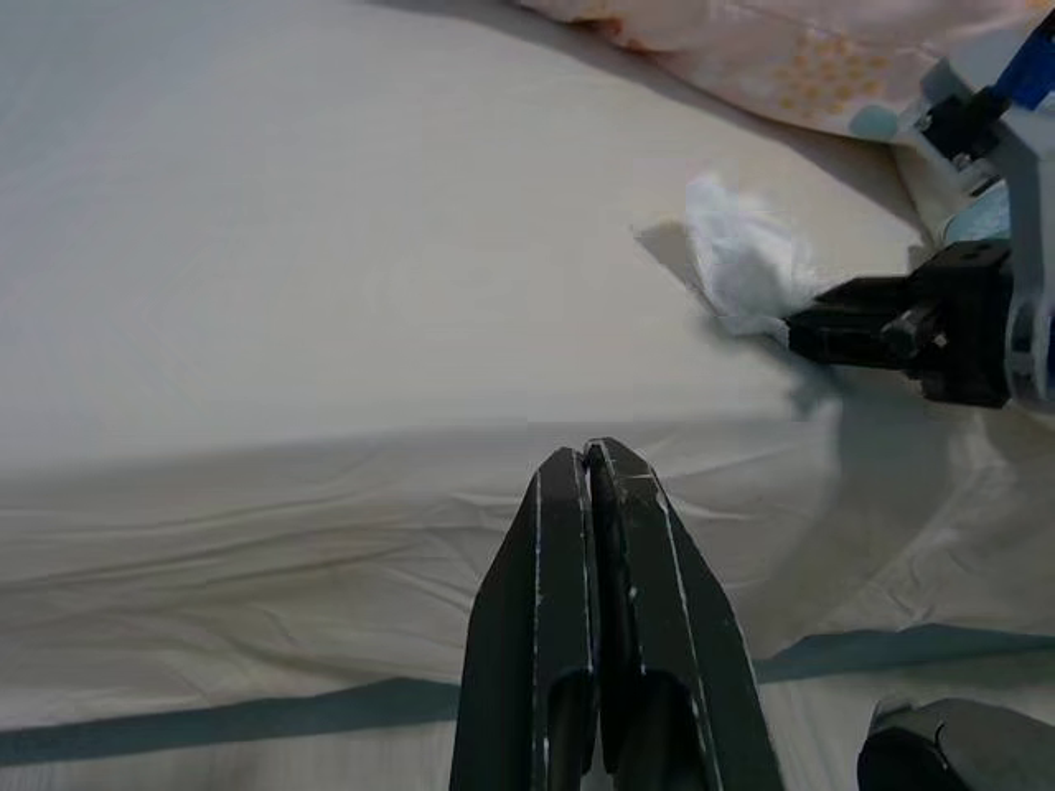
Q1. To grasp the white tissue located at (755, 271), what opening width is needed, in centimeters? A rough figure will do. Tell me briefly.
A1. The span of the white tissue located at (755, 271) from edge to edge is 8cm.

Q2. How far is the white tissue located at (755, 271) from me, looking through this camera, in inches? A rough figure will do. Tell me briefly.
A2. From the viewpoint of this photo, the white tissue located at (755, 271) is 13in away.

